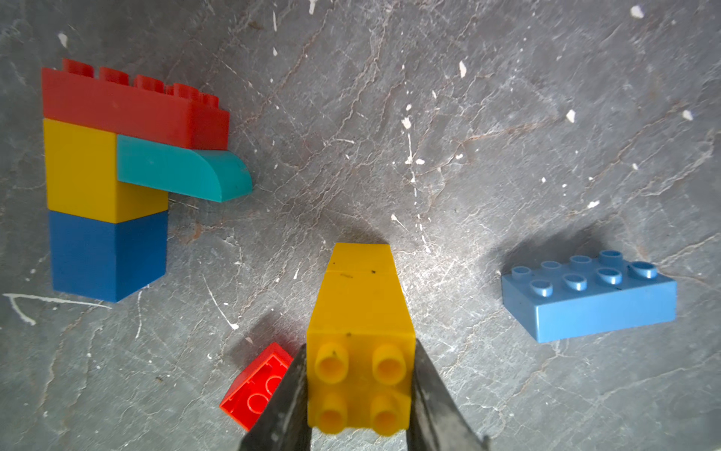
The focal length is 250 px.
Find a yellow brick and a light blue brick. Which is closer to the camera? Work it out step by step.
Yellow brick: pixel (361, 334), depth ≈ 6.9 cm
Light blue brick: pixel (587, 296), depth ≈ 11.6 cm
Comparison: 6.9 < 11.6
Closer to the camera: yellow brick
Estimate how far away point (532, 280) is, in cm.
13.6
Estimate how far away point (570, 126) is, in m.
0.131
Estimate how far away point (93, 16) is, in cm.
12.6
